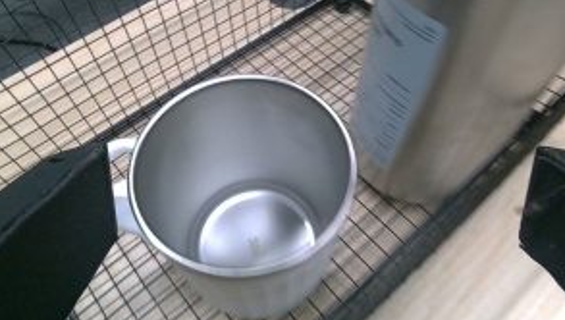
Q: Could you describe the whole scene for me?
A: Seen from above, an open, empty mug with a shiny steel interior stands on a dark wire grid, with a metallic container bearing a pale printed label beside it. Light wood-grained surface shows through and around the mesh. Black gripper fingers come in from the left and right edges.
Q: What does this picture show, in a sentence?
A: An empty metal mug with a white handle sits in a black wire mesh basket next to a larger metallic container, with dark gripper fingers at the edges of the view.
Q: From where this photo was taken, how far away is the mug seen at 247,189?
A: Approximately 265 mm
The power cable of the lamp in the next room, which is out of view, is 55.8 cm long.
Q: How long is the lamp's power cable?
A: The lamp's power cable is 55.8 cm long.
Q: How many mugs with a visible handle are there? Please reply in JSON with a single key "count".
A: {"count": 1}
